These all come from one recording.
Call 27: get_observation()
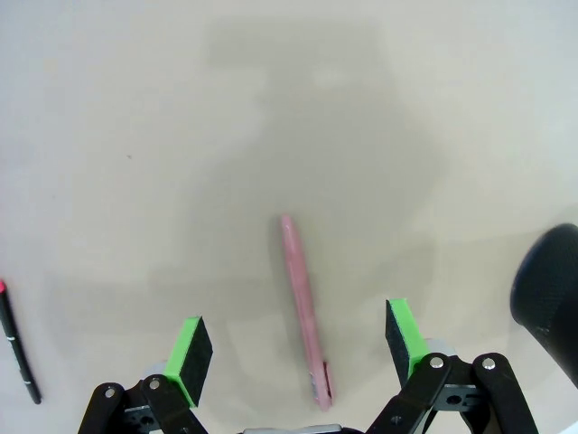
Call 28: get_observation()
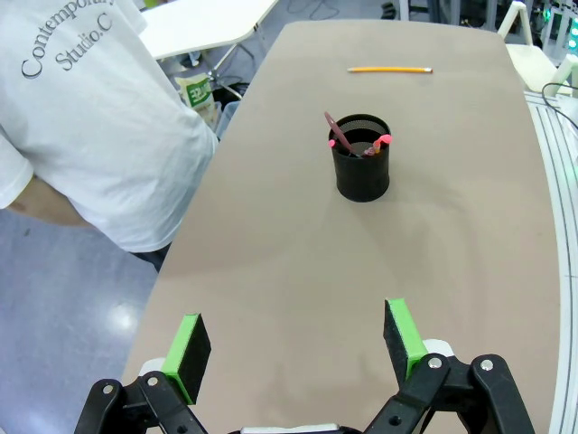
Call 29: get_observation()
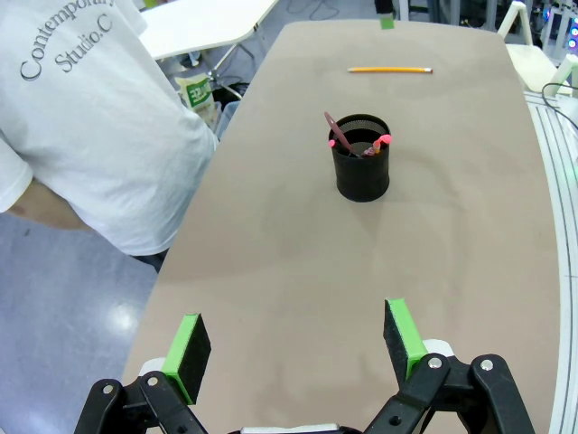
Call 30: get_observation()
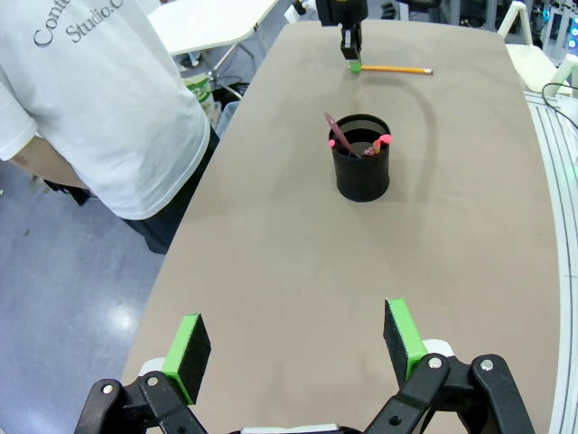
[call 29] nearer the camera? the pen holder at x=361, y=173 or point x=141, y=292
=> the pen holder at x=361, y=173
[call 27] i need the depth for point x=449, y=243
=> It's 16.8cm away.
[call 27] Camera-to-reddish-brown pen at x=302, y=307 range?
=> Roughly 17.3cm from the viewpoint.
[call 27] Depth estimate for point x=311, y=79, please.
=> The depth is 13.7cm.
